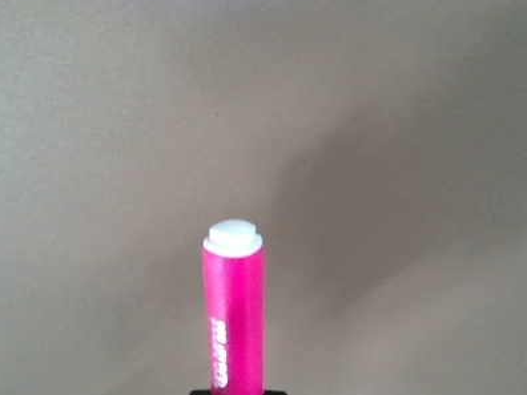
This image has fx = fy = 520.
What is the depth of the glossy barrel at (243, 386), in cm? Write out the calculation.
Physical size ≈ 1.4 cm
Edge pixels: (210, 386), (262, 386)
Apparent size = 262 − 210 = 52 px
Distance from the camera = focal length × physical size ÷ apparent size = 520 × 1.4 ÷ 52 = 14.0 cm
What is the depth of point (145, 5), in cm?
18.6
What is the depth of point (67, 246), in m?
0.213
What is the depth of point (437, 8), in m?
0.197
